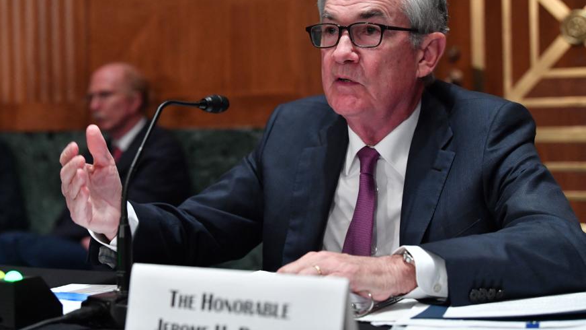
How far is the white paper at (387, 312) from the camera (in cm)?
169.2
